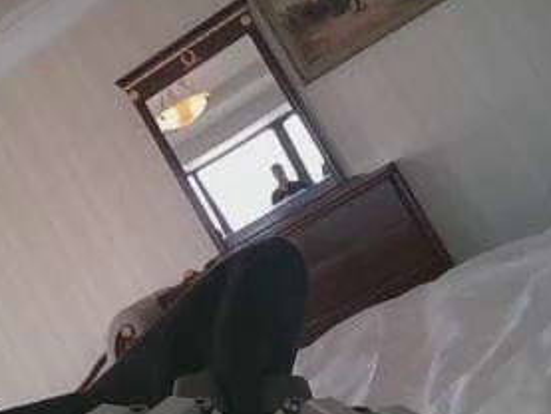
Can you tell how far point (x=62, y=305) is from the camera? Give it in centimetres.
393.7 centimetres.
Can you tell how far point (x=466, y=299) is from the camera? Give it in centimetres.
136.1 centimetres.
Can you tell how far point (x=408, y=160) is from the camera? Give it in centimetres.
361.6 centimetres.
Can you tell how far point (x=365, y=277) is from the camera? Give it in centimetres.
320.4 centimetres.
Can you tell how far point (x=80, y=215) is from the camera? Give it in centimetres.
389.1 centimetres.
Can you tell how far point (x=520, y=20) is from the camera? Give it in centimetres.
350.0 centimetres.
